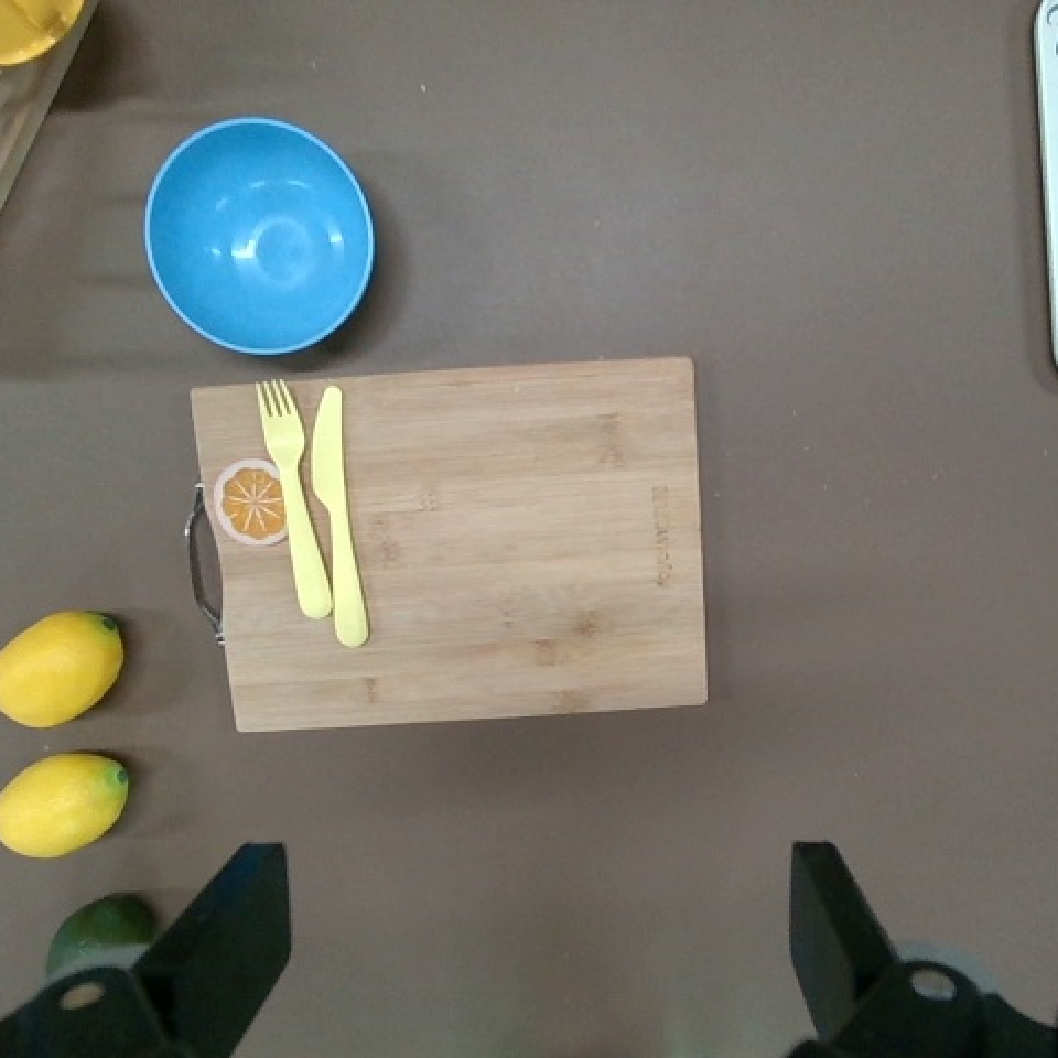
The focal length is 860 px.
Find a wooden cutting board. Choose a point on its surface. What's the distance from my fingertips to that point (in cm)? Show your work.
Where the fingertips would meet: pixel (542, 861), depth ~ 16.4 cm
Wooden cutting board: pixel (503, 541), depth ~ 57.0 cm
Ahead = object depth - fingertip depth = 57.0 - 16.4 = 40.6 cm
Right of the fingertips ~ -5.1 cm
Down from the fingertips ~ -6.1 cm
Total distance = sqrt(ahead**2 + right**2 + down**2) = sqrt(40.6**2 + (-5.1)**2 + (-6.1)**2) = 41.4 cm
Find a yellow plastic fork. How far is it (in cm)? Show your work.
Location: (292, 492)
Edge pixels: (274, 382), (321, 618)
Span in the image = sqrt((321 - 274)**2 + (618 - 382)**2) = 241 px
Actual span ~ 15.7 cm
Distance = focal length * actual span / span in the image = 860 * 15.7 / 241 = 56.0 cm
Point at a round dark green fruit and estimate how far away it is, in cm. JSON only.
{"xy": [100, 933], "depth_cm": 57.8}
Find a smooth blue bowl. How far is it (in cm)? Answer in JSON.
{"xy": [261, 234], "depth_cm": 53.6}
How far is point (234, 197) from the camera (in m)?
0.524
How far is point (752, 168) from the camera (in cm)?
54.9
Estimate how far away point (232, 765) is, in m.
0.606
